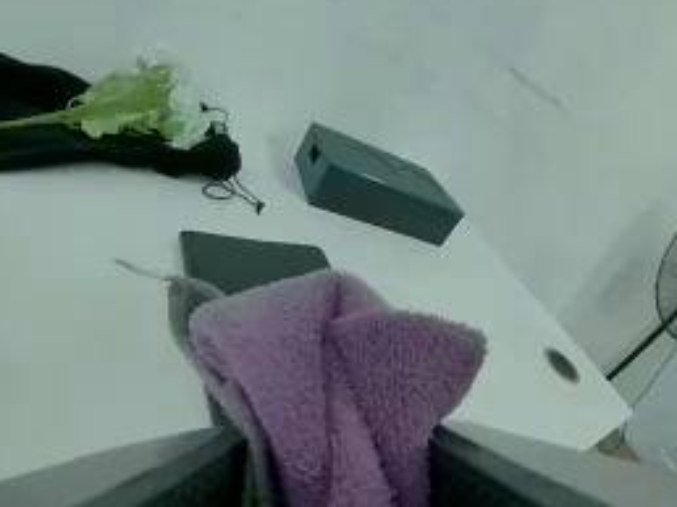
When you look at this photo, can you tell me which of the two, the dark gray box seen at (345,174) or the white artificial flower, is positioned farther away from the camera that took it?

The dark gray box

